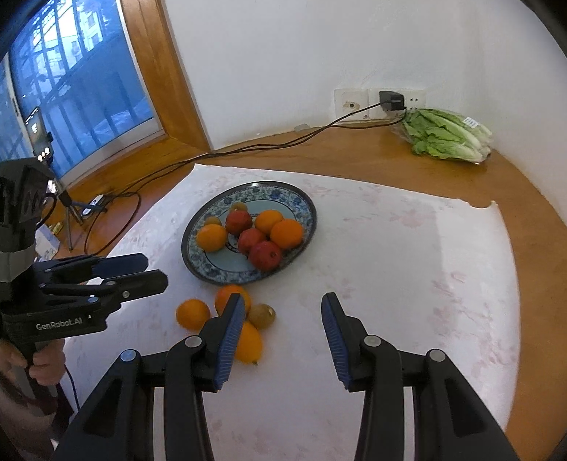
### Is the spot at <375, 281> further back in the scene than the spot at <221, 248>? Reply YES or NO.
NO.

### I'd like to know how much farther the spot at <272, 237> is than the spot at <257, 361> from where the camera is.
6.1 cm.

### I'm trying to figure out if the spot at <371, 221> or the spot at <141, 125> is closer to the camera. Which?
The spot at <371, 221>.

### what is distance of the spot at <134, 88> to the camera
56.5 cm.

### Distance between the spot at <141, 125> and the spot at <371, 221> please
68.5 cm.

### Checking: how far is the spot at <272, 237> from the spot at <134, 88>?
81.8 cm.

